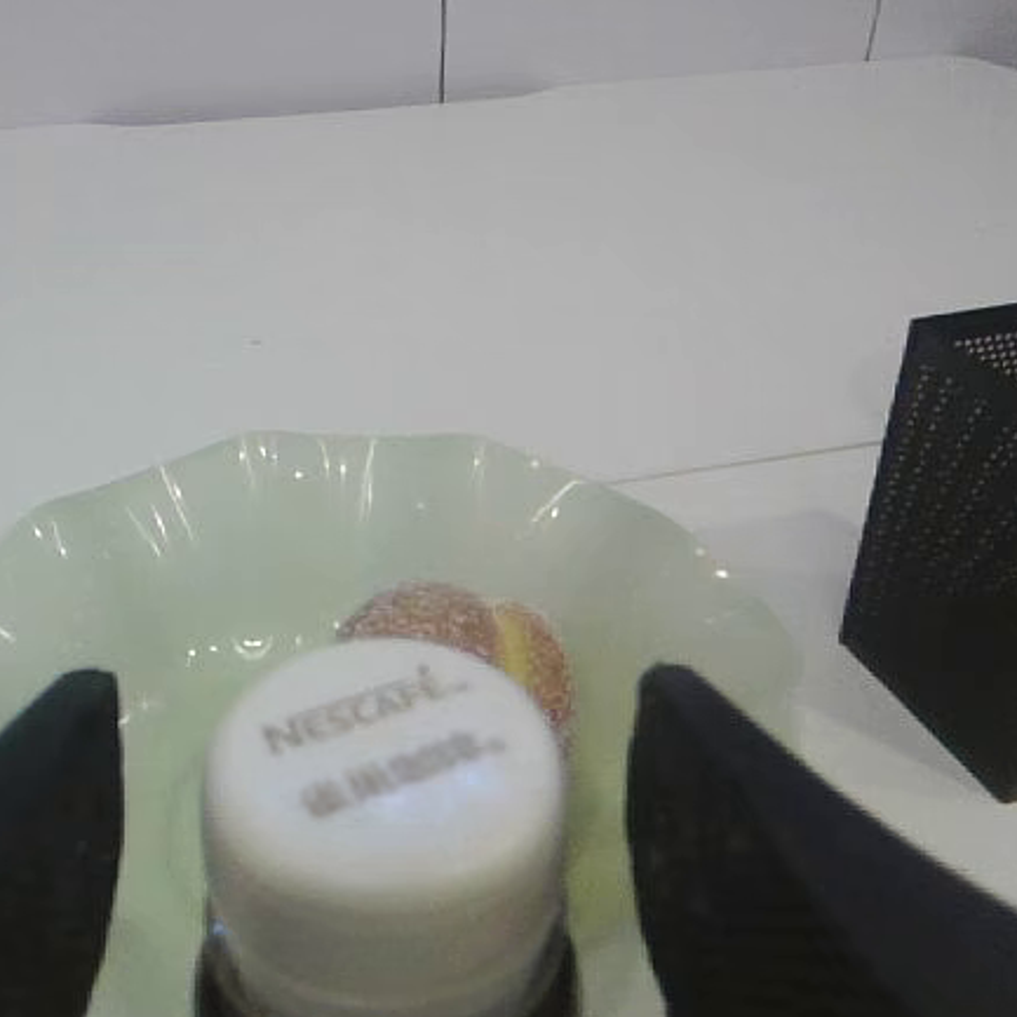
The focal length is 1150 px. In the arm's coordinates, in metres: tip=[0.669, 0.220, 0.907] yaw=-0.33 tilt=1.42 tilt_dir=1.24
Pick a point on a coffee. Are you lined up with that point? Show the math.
Coffee: pixel (384, 839)
Spot straight below the gripper: (378, 749)
Gap right in the image: about 0.000 m
Gap up in the image: about -0.025 m
Image right, in the arm's axes = (cos(yaw), sin(yaw)) = (cos(-0.33), sin(-0.33)) = (0.946, -0.324)
Image up, in the arm's axes = (-sin(yaw), cos(yaw)) = (0.324, 0.946)
Move = gap right * image right + gap up * image up = 0.000 * (0.946, -0.324) + (-0.025) * (0.324, 0.946) = (-0.008, -0.024) m
Target = tip + move = (0.669, 0.220) + (-0.008, -0.024) = (0.661, 0.196) m
Length of the move = sqrt((-0.008)^2 + (-0.024)^2) = 0.025 m
Lined up (within 0.02 m)? 0.025 >= 0.02, so no
